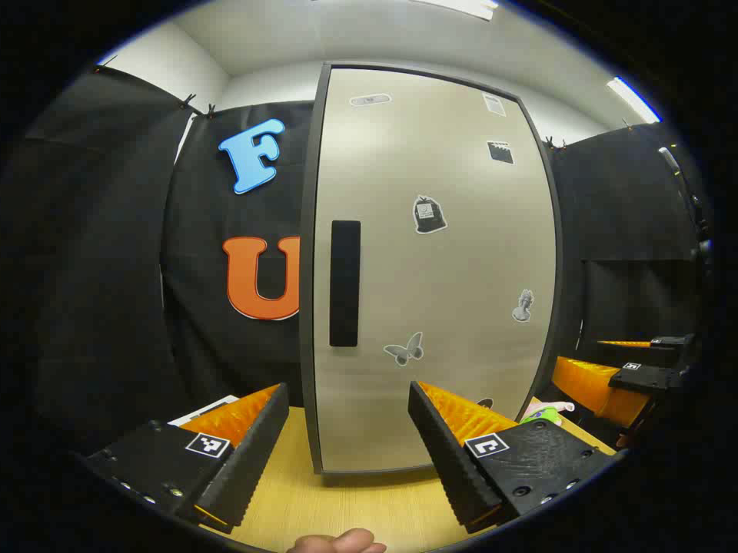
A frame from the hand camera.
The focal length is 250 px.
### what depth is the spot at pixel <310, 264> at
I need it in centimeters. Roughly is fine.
26

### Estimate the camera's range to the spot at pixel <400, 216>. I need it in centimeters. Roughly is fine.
27

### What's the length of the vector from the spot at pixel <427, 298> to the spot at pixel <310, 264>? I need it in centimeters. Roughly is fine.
14

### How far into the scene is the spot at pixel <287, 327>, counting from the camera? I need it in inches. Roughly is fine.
28

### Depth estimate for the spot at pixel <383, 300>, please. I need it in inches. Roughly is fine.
11

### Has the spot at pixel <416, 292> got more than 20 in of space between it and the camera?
No

